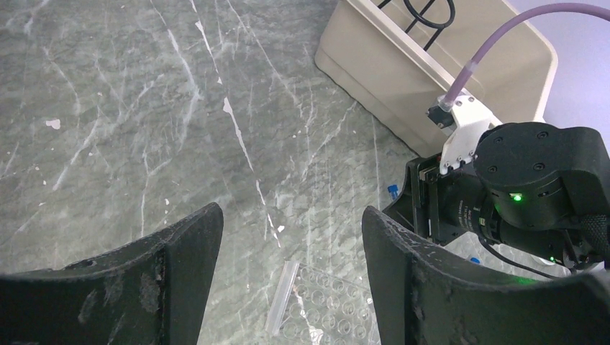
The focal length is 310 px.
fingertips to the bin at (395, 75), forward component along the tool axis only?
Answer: Still 24.5cm.
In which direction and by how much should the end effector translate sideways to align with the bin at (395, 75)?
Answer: 11.2cm to the right, more or less.
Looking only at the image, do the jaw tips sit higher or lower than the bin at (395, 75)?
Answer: In the image, the jaw tips appear lower than the bin at (395, 75).
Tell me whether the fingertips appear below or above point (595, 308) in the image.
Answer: In the image, the fingertips are above point (595, 308).
